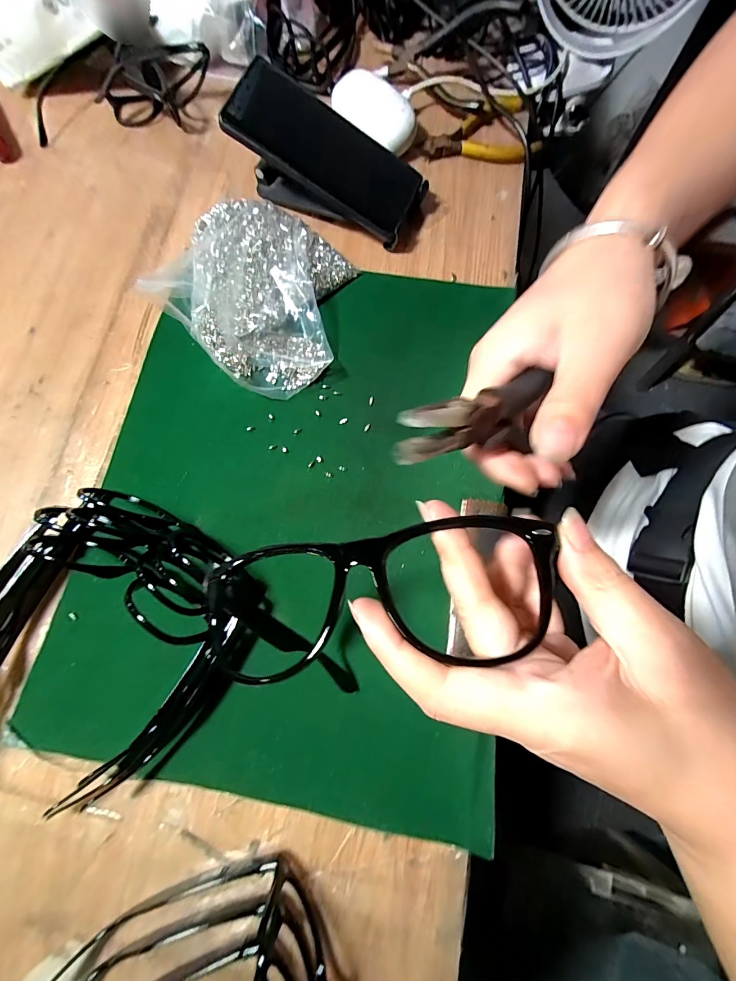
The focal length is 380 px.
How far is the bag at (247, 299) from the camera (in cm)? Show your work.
Edge pixels: (194, 226), (333, 362)
True size ≈ 16.7 cm
Size in the image = √((333 − 194)² + (362 − 226)²) = 194 px
Distance = focal length × true size ÷ size in the image = 380 × 16.7 ÷ 194 = 32.7 cm
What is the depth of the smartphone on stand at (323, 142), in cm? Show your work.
Edge pixels: (235, 87), (413, 218)
True size ≈ 19.8 cm
Size in the image = √((413 − 235)² + (218 − 87)²) = 221 px
Distance = focal length × true size ÷ size in the image = 380 × 19.8 ÷ 221 = 34.0 cm
